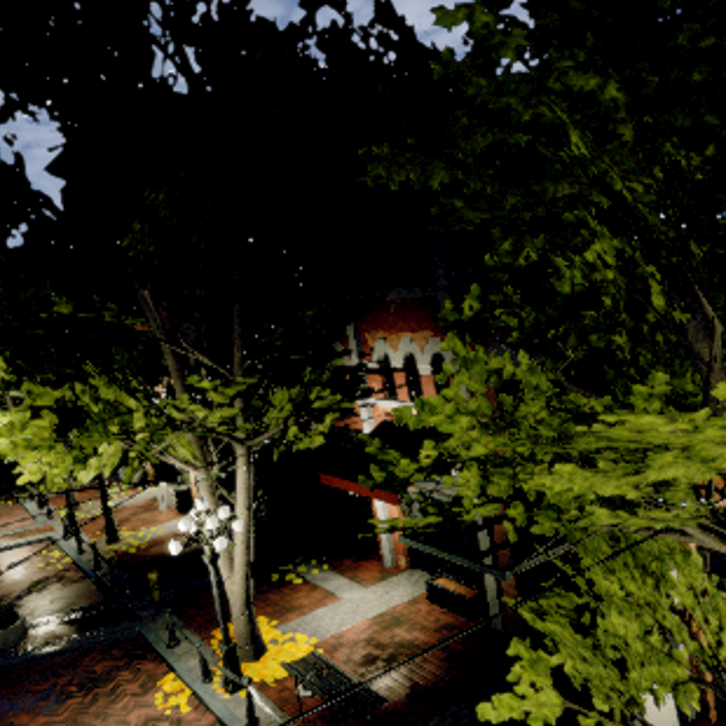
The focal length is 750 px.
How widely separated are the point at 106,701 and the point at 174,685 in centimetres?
132

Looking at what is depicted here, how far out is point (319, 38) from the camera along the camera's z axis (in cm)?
608

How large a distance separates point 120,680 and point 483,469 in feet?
40.9

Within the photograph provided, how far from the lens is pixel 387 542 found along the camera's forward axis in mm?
18530

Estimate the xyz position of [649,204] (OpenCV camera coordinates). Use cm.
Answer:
(186, -103, 489)

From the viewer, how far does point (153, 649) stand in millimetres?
16445

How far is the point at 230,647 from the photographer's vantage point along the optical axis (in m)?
14.0

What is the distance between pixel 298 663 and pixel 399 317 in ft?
24.0

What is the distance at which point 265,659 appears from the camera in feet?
49.3

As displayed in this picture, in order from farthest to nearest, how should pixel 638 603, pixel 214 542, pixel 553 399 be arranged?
pixel 214 542, pixel 638 603, pixel 553 399

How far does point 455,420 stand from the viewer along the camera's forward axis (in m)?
4.91

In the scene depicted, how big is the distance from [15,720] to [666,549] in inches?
502

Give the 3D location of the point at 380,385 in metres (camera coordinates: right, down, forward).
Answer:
(0.38, 0.51, 17.66)

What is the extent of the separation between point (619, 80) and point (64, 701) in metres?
15.5

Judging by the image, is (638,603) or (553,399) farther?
(638,603)

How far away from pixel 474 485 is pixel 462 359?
2.89 ft

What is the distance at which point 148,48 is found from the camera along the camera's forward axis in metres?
11.9

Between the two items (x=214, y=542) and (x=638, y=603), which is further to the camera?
(x=214, y=542)

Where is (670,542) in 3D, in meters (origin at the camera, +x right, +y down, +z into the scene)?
(3.09, 1.80, 7.70)

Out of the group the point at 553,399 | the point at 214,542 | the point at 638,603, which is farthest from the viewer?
the point at 214,542

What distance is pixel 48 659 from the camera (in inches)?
662

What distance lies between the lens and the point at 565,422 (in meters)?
5.11
